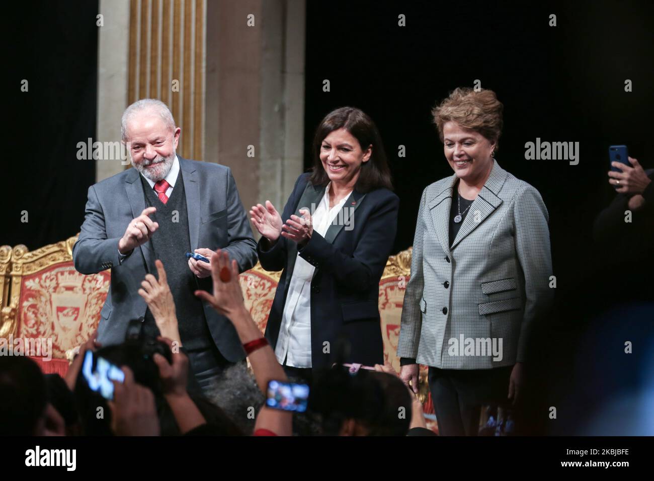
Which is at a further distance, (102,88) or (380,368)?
(102,88)

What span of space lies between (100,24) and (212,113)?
2.45ft

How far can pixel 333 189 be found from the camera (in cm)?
432

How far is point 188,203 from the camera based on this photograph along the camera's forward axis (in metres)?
4.32

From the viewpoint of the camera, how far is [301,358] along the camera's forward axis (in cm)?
423

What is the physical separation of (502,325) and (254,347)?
131 cm

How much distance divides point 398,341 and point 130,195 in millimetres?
1417

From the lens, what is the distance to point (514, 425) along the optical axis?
4359mm

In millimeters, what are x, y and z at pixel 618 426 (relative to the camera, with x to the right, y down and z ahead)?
(1388, 887, 4488)

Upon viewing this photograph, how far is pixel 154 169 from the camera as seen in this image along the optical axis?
4.33m

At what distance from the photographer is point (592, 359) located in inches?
180

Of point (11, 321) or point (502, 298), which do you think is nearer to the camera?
point (502, 298)

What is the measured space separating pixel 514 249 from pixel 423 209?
0.46 m

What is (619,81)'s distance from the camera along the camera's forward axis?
4.69m

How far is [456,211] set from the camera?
4.20 metres

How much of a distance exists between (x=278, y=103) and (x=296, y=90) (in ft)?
0.39

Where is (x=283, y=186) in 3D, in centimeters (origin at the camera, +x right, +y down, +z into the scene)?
(-23, -29, 506)

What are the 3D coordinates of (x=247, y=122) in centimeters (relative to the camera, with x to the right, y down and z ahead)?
(-43, -63, 507)

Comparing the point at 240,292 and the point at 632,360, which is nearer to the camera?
the point at 240,292

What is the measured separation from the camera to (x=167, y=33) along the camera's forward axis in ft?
16.6

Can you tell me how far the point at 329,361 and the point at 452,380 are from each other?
0.55m
